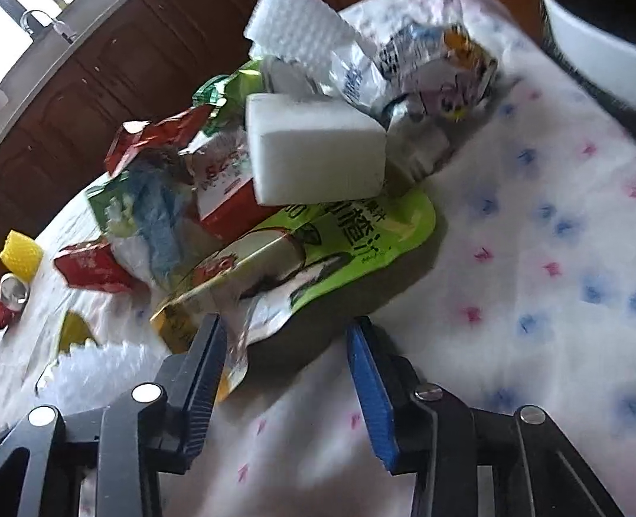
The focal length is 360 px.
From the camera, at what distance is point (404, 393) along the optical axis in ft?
0.271

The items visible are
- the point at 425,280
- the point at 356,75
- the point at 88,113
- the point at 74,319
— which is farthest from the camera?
the point at 88,113

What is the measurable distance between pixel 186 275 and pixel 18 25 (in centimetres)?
211.9

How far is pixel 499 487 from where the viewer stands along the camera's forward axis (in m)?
0.065

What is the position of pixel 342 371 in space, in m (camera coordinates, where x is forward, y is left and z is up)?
(0.113, -0.008, -0.036)

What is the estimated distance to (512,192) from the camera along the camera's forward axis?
0.400 feet

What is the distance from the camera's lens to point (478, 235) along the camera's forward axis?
0.399 feet

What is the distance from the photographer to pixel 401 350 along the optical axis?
10.9cm

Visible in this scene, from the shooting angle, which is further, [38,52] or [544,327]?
[38,52]

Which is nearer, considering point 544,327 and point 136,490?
point 136,490

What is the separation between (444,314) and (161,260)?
5.72 inches

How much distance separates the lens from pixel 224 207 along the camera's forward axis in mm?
176

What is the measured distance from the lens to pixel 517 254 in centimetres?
10.9

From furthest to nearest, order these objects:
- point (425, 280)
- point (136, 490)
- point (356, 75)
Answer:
point (356, 75), point (425, 280), point (136, 490)

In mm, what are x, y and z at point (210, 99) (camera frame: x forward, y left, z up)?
(210, 68, 101)

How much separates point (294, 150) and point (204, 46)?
1422mm

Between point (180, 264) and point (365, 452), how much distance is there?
0.449 ft

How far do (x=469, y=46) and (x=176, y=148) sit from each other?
0.547 ft

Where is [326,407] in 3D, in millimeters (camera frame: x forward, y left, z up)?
(107, -3, -46)

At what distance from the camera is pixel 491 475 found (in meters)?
0.079

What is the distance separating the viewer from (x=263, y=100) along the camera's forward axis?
155 mm

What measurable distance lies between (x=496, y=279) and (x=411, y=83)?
8.3cm

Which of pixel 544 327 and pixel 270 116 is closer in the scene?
pixel 544 327
